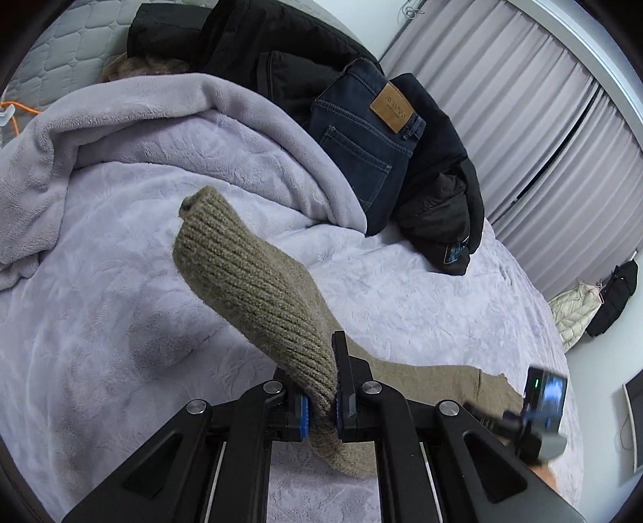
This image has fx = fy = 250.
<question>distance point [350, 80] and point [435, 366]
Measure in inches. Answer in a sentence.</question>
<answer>The distance is about 17.3 inches.</answer>
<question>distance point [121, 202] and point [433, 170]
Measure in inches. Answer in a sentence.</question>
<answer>The distance is about 18.7 inches.</answer>
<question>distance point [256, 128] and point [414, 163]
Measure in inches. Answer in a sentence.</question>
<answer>The distance is about 12.2 inches.</answer>
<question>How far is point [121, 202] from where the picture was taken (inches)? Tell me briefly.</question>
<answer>Estimated at 6.1 inches.</answer>
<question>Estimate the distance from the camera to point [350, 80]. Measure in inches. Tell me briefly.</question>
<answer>Estimated at 10.9 inches.</answer>
